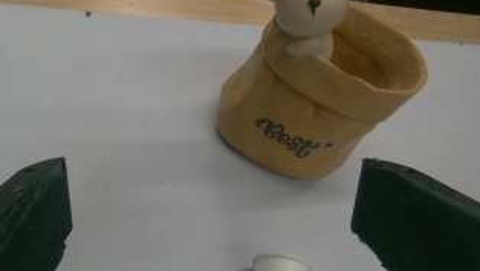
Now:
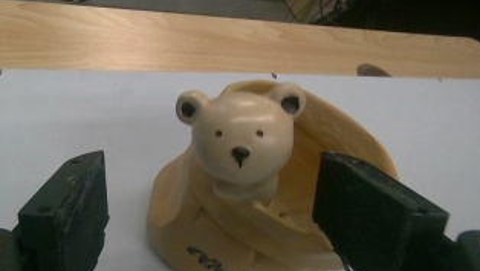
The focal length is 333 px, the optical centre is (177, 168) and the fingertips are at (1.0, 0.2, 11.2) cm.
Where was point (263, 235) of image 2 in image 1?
[323, 83]
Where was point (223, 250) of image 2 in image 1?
[288, 113]
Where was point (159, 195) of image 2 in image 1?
[229, 91]
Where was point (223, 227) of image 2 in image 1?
[292, 85]
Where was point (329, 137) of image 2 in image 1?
[367, 41]
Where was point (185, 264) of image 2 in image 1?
[250, 142]
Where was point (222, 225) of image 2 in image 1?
[291, 85]
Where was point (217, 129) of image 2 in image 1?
out of view
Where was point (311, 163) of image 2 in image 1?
[349, 66]
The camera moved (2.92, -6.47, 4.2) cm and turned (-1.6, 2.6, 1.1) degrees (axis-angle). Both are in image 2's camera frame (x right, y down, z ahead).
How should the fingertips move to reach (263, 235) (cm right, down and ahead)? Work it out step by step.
Match in image 1: (323, 83)
Lens distortion: small
With the camera's turn undone = (323, 83) rotated by (1.6, -2.6, -1.1) degrees = (305, 72)
Shift in y = 72 − 235 = -163 px
Pixels from centre = 72 − 168 = -96 px
Depth = (focal length × move down − pixels from centre × move ahead) / shift = (333 × (-6.47) − (-96) × 4.2) / (-163) = (-2154.51 − (-403.2)) / (-163) = -1751.31 / (-163) = 10.7 cm
Right of the camera = (x − centre x) × depth / focal length = (263 − 177) × 10.7 / 333 = 2.8 cm
Down from the camera = (y − centre y) × depth / focal length = (235 − 168) × 10.7 / 333 = 2.2 cm
Offset = (right, down, depth) − fingertips = (2.8, 2.2, 10.7) − (1.0, 0.2, 11.2) = (1.8, 2.0, -0.5) cm
If I closed now, would that point be between the fingertips? maybe
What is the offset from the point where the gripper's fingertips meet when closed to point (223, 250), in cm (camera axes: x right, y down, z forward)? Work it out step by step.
Match in image 1: (288, 113)
Lens distortion: small
With the camera's turn undone = (288, 113) rotated by (1.6, -2.6, -1.1) degrees = (271, 102)
Shift in y = 102 − 250 = -148 px
Pixels from centre = 102 − 168 = -66 px
Depth = (focal length × move down − pixels from centre × move ahead) / shift = (333 × (-6.47) − (-66) × 4.2) / (-148) = (-2154.51 − (-277.2)) / (-148) = -1877.31 / (-148) = 12.7 cm
Right of the camera = (x − centre x) × depth / focal length = (223 − 177) × 12.7 / 333 = 1.8 cm
Down from the camera = (y − centre y) × depth / focal length = (250 − 168) × 12.7 / 333 = 3.1 cm
Offset = (right, down, depth) − fingertips = (1.8, 3.1, 12.7) − (1.0, 0.2, 11.2) = (0.8, 2.9, 1.5) cm
If I closed now, would that point be between the fingertips? no
